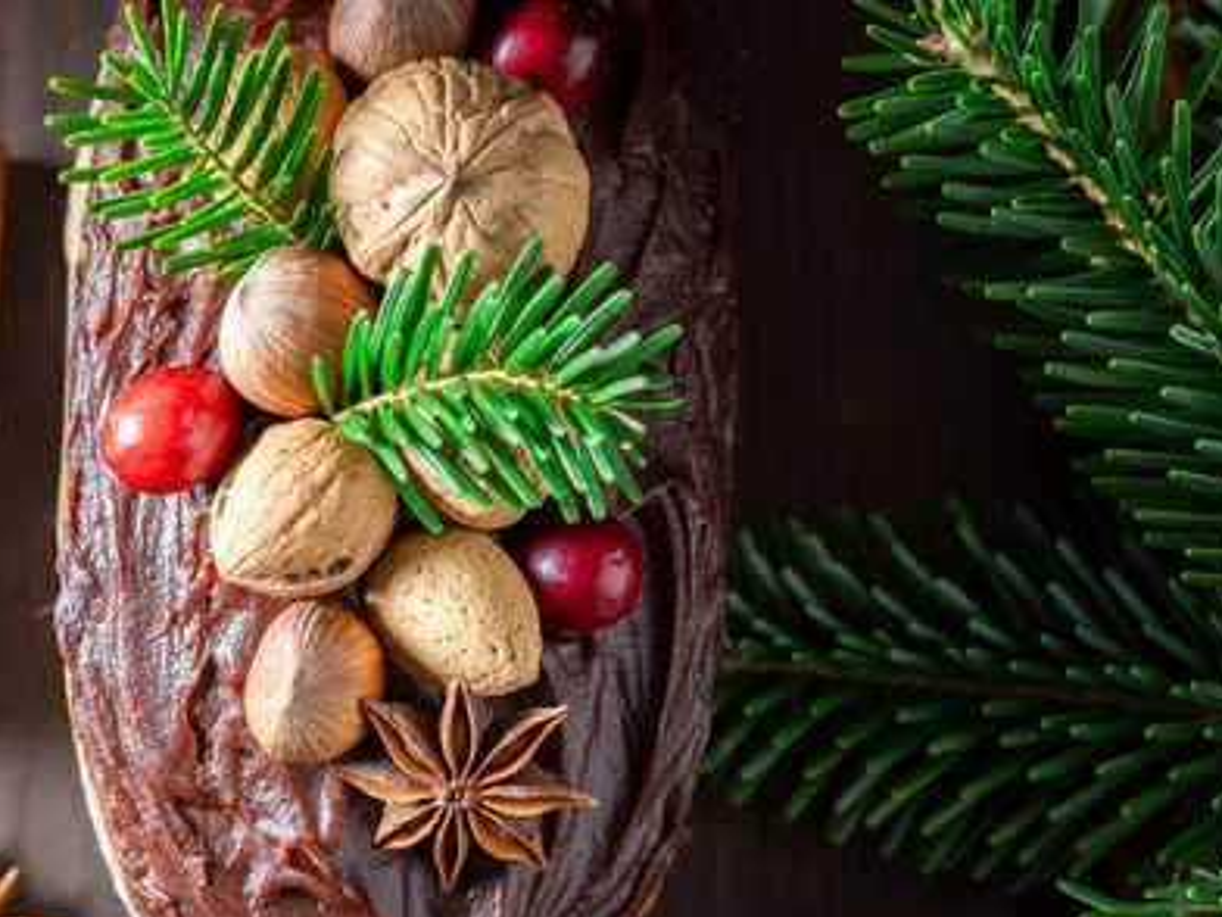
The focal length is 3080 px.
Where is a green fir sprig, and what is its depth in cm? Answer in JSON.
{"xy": [503, 388], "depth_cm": 32.4}
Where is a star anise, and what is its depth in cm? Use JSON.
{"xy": [462, 781], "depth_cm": 35.4}
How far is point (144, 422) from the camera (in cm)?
34.9
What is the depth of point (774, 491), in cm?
44.2
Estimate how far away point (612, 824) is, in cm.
37.3
